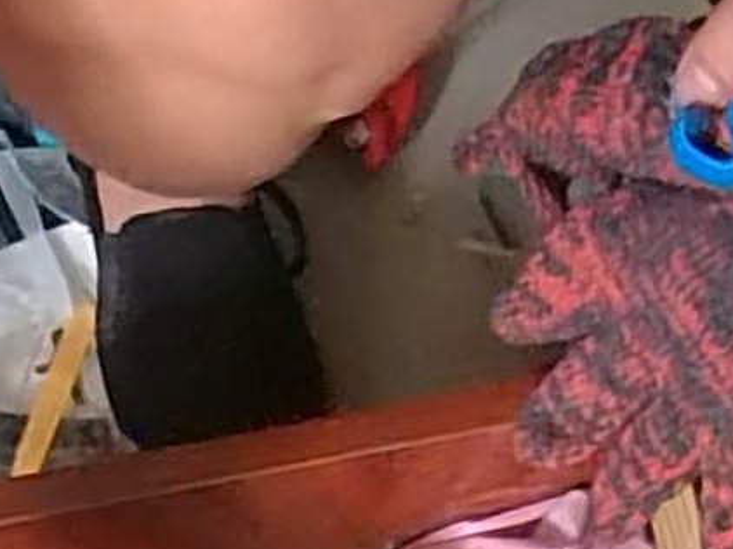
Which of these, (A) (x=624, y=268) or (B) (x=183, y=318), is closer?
(A) (x=624, y=268)

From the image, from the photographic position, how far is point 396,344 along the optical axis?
2.153 feet

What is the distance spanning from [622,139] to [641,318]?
0.161 feet

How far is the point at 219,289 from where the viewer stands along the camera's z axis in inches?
23.80

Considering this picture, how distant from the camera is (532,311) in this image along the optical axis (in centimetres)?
38.5

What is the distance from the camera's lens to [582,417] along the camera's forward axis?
0.372m

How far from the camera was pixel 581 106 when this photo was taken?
0.362 meters

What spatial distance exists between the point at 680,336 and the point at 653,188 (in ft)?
0.145

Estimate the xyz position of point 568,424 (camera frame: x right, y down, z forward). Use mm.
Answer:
(59, 44, 377)

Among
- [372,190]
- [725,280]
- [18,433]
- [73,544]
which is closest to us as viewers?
[725,280]

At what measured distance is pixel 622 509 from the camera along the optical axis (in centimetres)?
34.1

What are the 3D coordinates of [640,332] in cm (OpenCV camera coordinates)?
(7.4, 1.6, 34.9)

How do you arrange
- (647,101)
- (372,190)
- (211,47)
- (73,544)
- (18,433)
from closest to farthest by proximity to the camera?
(211,47) < (647,101) < (73,544) < (18,433) < (372,190)

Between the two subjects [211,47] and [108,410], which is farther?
[108,410]

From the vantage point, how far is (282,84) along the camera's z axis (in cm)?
26.4

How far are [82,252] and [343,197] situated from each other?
0.437 ft

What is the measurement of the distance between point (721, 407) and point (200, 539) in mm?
191

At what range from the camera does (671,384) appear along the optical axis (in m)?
0.340

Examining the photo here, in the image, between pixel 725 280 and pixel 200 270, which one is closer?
pixel 725 280

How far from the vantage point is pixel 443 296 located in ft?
2.175

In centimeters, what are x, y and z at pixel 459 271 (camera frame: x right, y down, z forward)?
(4.8, -0.1, 66.9)

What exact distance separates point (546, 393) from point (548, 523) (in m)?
0.074

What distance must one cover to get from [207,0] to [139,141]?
6.9 cm
